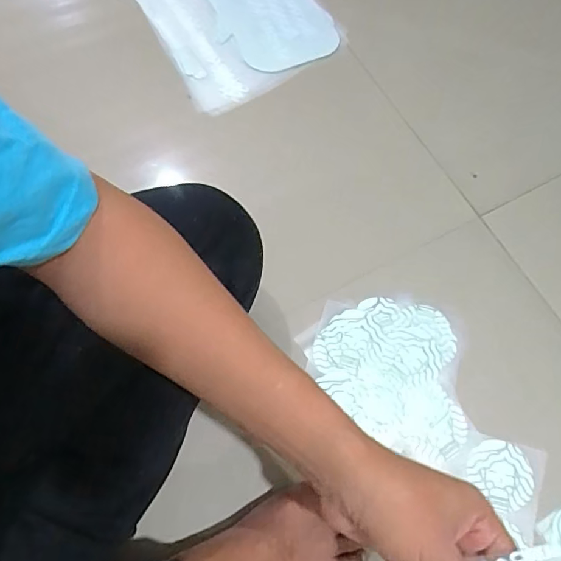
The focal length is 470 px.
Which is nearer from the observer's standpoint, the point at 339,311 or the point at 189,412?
the point at 189,412

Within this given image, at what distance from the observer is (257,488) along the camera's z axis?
480mm

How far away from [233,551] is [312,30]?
2.237 feet

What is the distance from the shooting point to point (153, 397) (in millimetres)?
426

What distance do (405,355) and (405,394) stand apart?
42 mm

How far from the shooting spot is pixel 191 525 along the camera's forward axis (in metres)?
0.467

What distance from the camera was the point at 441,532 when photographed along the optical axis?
0.931ft

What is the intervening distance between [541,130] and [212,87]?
0.630 m

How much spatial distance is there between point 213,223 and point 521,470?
0.404 m

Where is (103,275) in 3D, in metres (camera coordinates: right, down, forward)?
(-0.120, -0.004, 0.323)

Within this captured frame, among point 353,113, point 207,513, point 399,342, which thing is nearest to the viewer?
point 207,513

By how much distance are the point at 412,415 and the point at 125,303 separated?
0.334 meters

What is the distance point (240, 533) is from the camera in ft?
1.374

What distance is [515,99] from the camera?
0.859m

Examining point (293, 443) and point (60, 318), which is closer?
point (293, 443)

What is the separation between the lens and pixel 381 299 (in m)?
0.548

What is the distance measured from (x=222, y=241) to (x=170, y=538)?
0.957 ft

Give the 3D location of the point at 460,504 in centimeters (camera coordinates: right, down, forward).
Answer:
(11.5, 14.3, 29.9)

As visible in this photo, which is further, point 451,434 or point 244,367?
point 451,434

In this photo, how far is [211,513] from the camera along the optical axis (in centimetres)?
47.2

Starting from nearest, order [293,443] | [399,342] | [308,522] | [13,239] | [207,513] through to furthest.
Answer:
[13,239], [293,443], [308,522], [207,513], [399,342]

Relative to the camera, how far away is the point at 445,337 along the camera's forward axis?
0.531 meters

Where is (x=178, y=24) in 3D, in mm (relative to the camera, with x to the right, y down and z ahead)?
(-154, -387, 709)
